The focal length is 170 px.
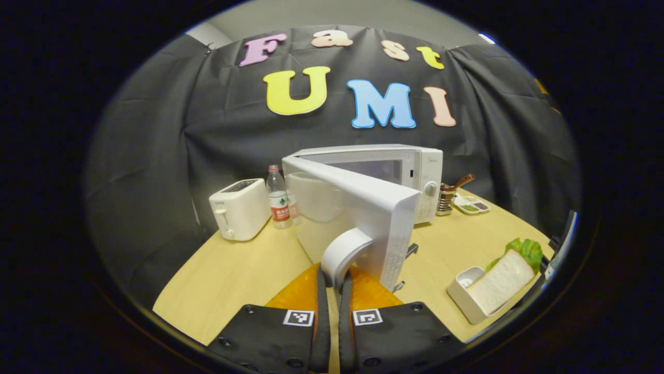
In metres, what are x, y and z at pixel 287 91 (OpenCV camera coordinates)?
(-0.222, -0.558, 0.667)

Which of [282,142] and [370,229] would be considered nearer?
[370,229]

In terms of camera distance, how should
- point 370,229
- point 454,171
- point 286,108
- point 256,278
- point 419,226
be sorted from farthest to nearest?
point 454,171 → point 286,108 → point 419,226 → point 256,278 → point 370,229

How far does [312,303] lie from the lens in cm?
7.7

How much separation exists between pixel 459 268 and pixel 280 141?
0.868 meters

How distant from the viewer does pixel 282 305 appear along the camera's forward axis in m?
0.073

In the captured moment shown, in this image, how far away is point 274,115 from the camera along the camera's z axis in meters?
0.690

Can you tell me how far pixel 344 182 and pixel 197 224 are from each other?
3.218ft

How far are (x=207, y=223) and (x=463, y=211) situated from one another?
1.334m

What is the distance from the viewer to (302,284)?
0.100 m

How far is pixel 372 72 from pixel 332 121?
409mm

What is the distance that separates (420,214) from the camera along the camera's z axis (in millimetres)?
463

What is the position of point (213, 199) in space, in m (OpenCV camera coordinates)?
(-0.366, 0.030, 0.416)

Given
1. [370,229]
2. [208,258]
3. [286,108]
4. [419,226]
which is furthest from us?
[286,108]

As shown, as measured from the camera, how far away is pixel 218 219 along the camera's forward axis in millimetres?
435

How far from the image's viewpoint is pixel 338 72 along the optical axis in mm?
657

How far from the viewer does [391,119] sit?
2.473 ft

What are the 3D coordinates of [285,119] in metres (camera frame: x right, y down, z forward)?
(-0.226, -0.384, 0.704)

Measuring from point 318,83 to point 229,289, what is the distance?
3.195ft

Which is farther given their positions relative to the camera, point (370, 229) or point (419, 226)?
point (419, 226)

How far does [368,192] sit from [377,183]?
20 millimetres

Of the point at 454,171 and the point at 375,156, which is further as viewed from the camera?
the point at 454,171

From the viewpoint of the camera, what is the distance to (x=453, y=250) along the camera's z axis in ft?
1.116
